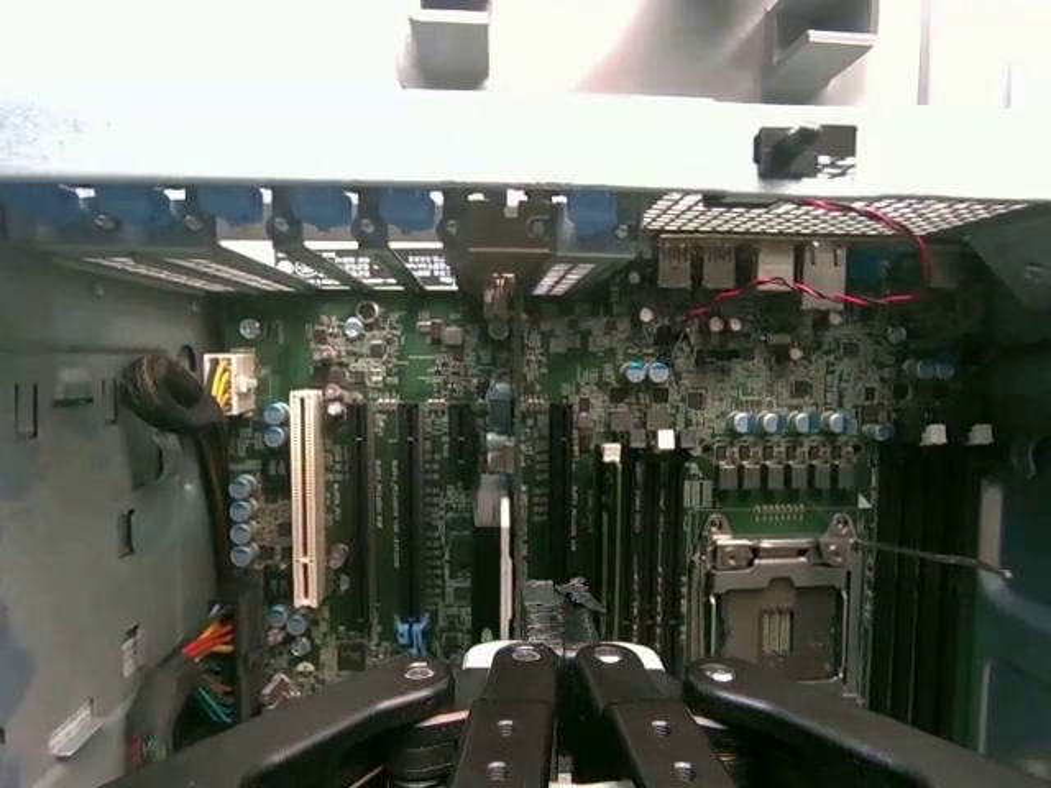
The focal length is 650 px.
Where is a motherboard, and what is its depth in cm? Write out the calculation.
Position in the image: (654, 444)
Edge pixels: (232, 481), (877, 463)
Size in pixels = sqrt((877 - 232)^2 + (481 - 463)^2) = 645 px
True size: about 27.1 cm
Depth = focal length * true size / size in pixels = 650 * 27.1 / 645 = 27.3 cm
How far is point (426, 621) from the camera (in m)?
0.27
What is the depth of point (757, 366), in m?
0.27
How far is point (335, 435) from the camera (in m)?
0.26
